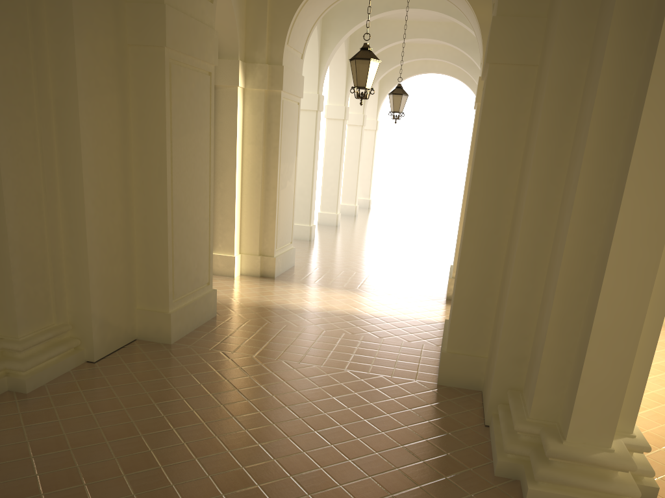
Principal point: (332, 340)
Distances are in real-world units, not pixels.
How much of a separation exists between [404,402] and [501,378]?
1.13 m

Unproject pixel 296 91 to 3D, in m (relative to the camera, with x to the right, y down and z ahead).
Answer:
(-0.73, -5.00, 11.46)

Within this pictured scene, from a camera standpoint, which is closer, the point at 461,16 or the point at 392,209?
the point at 461,16

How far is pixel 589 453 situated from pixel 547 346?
3.04 feet

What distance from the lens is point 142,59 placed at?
656 cm

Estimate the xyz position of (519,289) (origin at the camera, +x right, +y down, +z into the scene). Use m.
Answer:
(1.80, -0.48, 5.46)

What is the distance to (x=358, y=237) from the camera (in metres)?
18.0

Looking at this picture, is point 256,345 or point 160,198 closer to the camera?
point 160,198

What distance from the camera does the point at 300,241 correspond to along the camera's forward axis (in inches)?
647

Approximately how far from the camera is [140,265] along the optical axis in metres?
7.35

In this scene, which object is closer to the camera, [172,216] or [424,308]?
[172,216]

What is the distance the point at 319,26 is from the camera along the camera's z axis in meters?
14.8

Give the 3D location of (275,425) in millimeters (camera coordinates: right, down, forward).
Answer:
(-567, 844, 5608)

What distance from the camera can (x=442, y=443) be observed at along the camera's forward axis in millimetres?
5515

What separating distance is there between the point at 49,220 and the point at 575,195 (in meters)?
5.20

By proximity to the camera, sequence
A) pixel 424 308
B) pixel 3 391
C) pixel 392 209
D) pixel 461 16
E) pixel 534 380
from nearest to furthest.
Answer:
pixel 534 380 < pixel 3 391 < pixel 424 308 < pixel 461 16 < pixel 392 209

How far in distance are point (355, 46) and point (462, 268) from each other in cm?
1482

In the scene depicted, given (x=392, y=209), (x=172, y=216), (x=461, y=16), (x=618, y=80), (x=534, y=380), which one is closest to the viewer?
(x=618, y=80)

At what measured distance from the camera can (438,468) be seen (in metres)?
5.06

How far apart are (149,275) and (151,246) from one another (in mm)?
376

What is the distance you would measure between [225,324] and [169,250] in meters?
1.66

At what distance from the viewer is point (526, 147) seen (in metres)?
5.71

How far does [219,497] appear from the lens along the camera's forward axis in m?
4.40
